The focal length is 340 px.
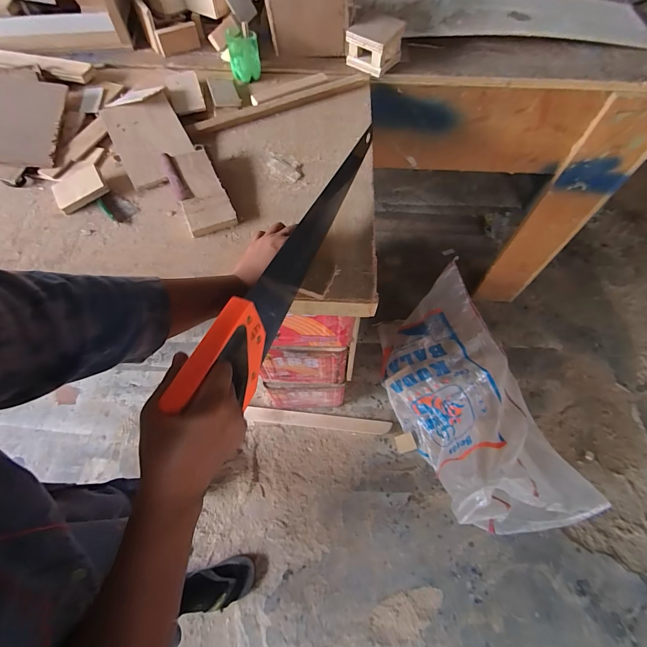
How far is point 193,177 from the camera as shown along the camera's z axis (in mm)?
520

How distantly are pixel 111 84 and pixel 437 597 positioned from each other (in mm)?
1404

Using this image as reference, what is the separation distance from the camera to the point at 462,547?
965mm

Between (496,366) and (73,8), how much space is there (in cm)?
132.4

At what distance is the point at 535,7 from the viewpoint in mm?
724

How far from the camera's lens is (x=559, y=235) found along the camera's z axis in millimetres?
985

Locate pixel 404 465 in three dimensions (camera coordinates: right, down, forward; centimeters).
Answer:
(25.5, 44.8, 107.1)

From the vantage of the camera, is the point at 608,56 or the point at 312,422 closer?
the point at 608,56

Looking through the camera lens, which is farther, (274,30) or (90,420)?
(90,420)

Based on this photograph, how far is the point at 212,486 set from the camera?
105.8 centimetres

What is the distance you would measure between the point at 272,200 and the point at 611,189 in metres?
0.876

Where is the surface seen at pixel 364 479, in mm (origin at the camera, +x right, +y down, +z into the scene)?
(125, 482, 1051)

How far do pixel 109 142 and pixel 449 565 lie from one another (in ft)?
4.146

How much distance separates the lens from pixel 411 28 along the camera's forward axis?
71.9cm

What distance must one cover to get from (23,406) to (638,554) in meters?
1.911

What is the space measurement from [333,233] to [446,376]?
70.7 centimetres

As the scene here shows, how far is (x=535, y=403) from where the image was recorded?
1.160 meters

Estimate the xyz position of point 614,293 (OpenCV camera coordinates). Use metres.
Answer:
(1.139, -0.117, 1.328)

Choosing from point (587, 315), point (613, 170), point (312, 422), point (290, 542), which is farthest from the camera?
point (587, 315)

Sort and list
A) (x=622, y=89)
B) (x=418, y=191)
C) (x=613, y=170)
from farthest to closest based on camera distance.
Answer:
(x=418, y=191), (x=613, y=170), (x=622, y=89)

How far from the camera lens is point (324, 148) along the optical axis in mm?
591

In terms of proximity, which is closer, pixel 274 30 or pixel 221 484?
pixel 274 30

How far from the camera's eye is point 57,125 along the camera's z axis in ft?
1.930
